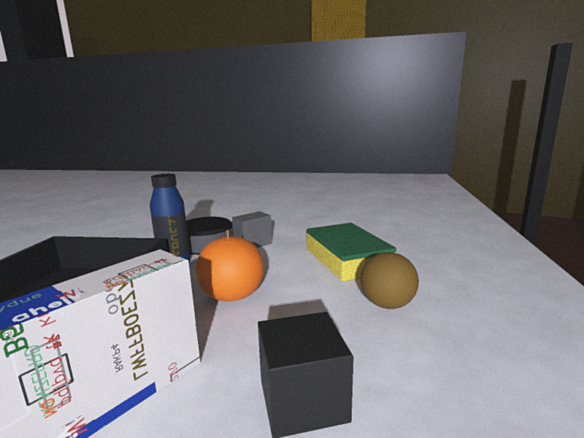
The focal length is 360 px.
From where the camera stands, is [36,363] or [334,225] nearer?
[36,363]

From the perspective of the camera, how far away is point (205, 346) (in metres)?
0.310

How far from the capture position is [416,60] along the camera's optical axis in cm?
101.4

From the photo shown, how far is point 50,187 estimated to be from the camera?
40.74 inches

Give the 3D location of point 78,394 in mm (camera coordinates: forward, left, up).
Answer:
(214, 129, -106)

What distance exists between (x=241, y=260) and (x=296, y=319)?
11.8cm

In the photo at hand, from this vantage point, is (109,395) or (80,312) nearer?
(80,312)

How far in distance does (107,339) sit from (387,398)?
0.627 feet

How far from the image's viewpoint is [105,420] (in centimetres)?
23.1

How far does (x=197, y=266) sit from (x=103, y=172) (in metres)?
1.104

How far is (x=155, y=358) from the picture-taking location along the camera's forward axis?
9.98 inches

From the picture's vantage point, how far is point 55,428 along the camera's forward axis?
207mm

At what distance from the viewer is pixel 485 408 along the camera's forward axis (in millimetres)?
239

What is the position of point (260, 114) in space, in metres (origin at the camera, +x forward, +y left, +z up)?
(1.148, 0.100, 0.336)

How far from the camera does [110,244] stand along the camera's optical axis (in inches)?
17.78

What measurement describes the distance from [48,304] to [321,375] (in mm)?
164

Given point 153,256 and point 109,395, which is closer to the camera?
point 109,395
